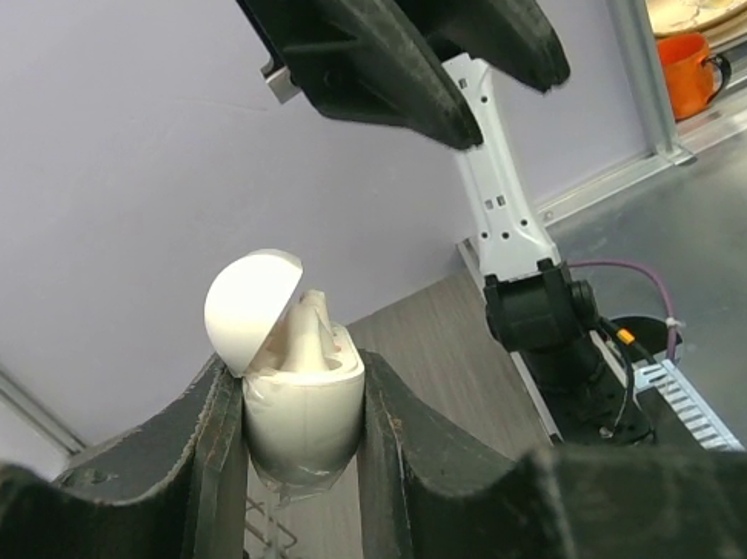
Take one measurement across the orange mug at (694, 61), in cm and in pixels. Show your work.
Actual size ≈ 9.9 cm
Endpoints: (688, 34), (706, 107)
Size in pixels = sqrt((706 - 688)^2 + (107 - 34)^2) = 75 px
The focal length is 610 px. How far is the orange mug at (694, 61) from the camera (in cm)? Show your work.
Depth = focal length * actual size / size in pixels = 610 * 9.9 / 75 = 80.5 cm
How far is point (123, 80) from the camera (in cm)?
72.1
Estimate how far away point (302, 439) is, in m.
0.110
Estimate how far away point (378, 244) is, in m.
0.852
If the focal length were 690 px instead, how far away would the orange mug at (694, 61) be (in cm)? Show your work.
Depth = focal length * actual size / size in pixels = 690 * 9.9 / 75 = 91.1 cm
